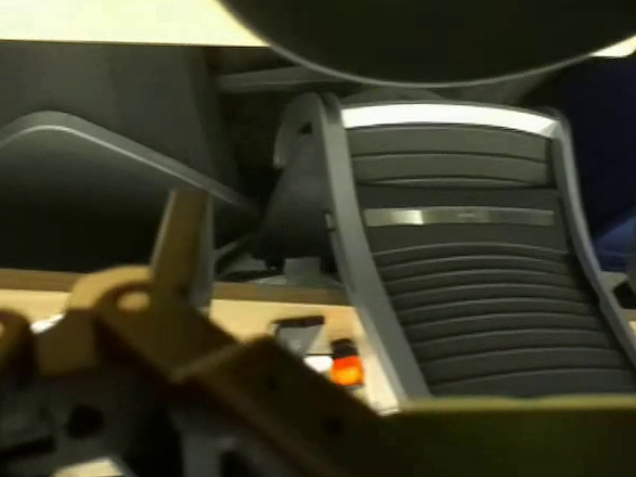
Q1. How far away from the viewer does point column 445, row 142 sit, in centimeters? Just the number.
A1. 121.2

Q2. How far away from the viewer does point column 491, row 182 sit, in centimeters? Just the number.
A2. 126.2

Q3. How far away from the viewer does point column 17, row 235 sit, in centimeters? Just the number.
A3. 122.1

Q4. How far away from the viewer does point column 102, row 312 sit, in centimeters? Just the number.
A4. 10.8

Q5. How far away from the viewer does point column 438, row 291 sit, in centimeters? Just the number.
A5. 112.6

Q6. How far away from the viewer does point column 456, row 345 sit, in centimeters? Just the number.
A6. 108.2

